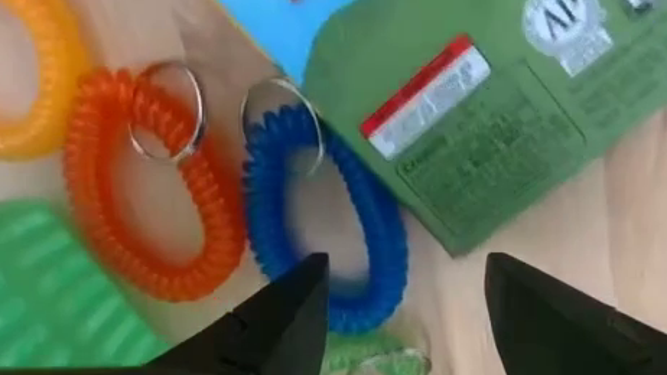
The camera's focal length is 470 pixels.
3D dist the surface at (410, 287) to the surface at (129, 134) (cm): 8.2
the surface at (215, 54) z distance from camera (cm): 11.4
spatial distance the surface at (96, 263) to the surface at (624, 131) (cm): 13.2
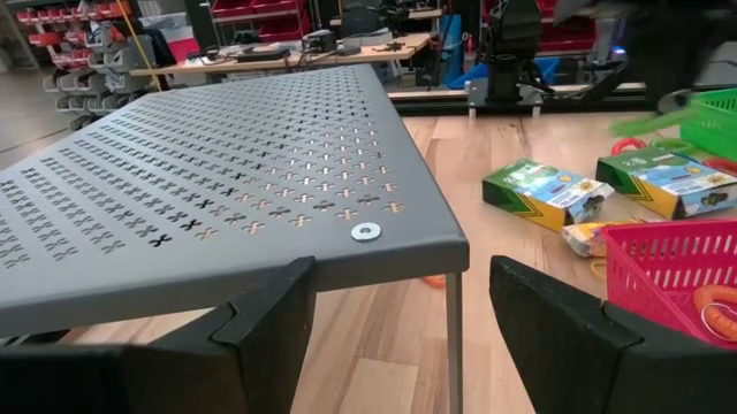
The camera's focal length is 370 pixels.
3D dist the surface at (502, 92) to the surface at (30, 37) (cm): 318.5
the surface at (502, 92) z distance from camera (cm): 65.6
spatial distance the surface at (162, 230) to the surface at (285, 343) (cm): 7.9
